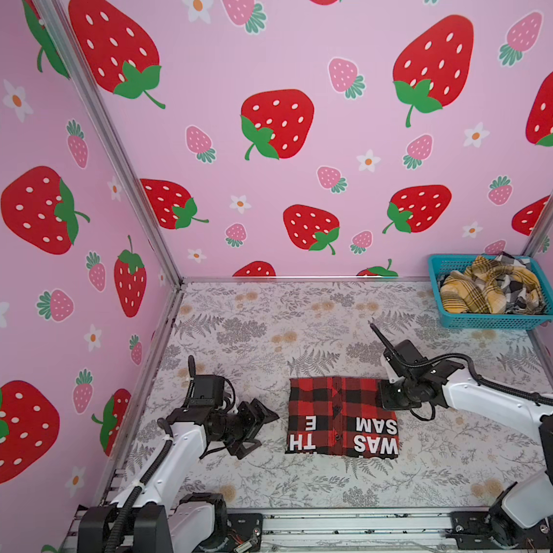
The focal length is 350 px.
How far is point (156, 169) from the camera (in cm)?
97.7
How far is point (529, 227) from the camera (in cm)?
111.2
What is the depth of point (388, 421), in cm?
87.2
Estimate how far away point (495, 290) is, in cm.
107.0
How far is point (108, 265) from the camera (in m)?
0.89
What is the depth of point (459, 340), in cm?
107.9
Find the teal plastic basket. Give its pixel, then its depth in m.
(439, 265), 1.174 m
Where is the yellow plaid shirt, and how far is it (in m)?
(506, 284), 1.070 m
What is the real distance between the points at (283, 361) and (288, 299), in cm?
24.4
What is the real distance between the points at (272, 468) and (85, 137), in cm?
88.1
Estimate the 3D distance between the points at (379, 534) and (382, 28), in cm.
107.1
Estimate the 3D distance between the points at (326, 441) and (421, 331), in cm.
46.1
